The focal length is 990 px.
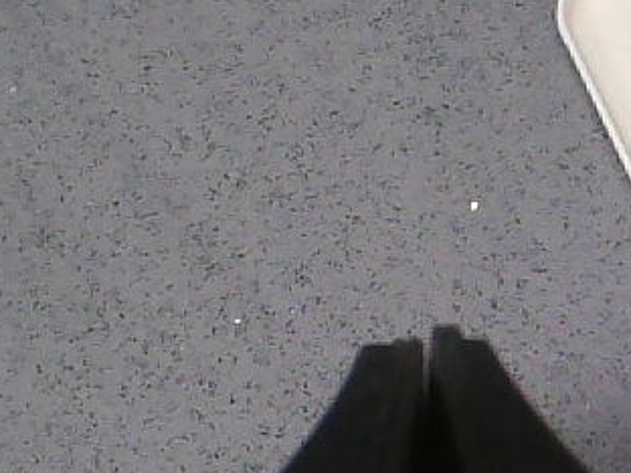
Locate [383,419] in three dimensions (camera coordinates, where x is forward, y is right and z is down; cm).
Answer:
(10.0, 0.7, 1.8)

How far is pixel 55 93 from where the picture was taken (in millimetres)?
535

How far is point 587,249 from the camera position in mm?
400

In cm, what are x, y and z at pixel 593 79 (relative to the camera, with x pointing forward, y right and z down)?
(42.4, 12.2, -6.9)

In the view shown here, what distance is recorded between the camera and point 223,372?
0.432m

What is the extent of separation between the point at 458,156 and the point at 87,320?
0.183m

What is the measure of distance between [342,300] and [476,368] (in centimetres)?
31.9

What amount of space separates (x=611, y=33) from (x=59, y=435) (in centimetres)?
30.0

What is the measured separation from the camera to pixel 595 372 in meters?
0.378

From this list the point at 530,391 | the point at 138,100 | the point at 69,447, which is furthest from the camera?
the point at 138,100

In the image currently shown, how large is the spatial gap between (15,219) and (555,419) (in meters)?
0.281

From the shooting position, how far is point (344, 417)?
0.101m

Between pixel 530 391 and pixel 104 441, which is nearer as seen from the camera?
pixel 530 391

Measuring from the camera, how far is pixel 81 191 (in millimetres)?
501

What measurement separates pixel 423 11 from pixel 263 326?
0.173 meters

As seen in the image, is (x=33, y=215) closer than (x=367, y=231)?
No

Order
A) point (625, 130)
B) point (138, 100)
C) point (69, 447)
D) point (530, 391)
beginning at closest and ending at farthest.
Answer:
1. point (530, 391)
2. point (625, 130)
3. point (69, 447)
4. point (138, 100)

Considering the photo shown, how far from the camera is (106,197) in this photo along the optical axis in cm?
49.4

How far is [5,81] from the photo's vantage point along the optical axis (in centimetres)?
55.0

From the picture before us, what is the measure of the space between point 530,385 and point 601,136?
114 mm

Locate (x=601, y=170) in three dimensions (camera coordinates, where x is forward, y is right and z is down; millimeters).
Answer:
(413, 122, -28)

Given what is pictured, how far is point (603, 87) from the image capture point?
425 mm

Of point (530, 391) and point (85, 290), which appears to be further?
point (85, 290)
